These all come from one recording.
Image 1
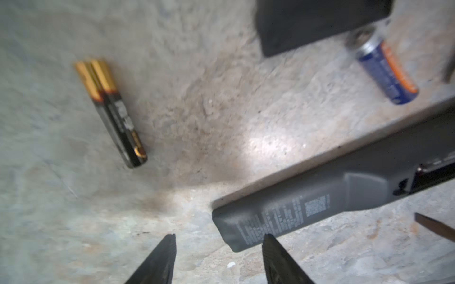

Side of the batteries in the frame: left.
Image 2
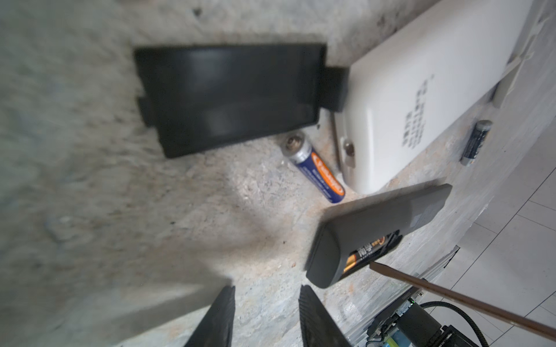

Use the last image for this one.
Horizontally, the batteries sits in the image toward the right.
